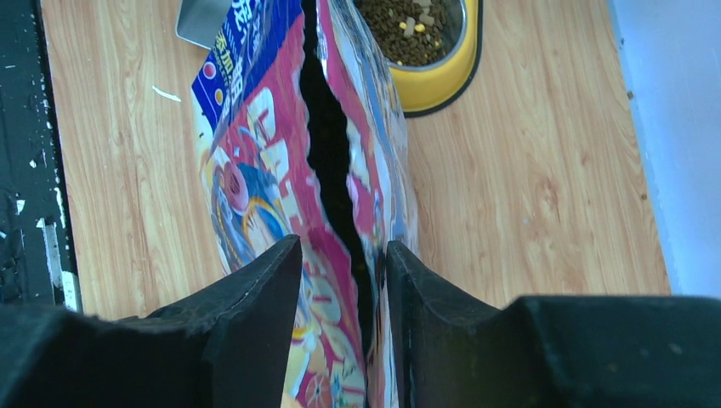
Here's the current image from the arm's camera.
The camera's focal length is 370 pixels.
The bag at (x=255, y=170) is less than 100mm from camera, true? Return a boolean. false
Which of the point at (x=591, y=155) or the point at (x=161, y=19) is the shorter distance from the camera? point at (x=161, y=19)
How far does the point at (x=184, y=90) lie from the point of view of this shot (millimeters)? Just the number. 405
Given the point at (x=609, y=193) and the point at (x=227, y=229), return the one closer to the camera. point at (x=227, y=229)
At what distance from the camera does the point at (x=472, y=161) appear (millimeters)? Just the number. 456
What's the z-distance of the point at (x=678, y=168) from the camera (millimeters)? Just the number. 479
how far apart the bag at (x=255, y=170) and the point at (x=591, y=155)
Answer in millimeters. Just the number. 475
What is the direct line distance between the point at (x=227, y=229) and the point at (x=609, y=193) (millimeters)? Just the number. 489
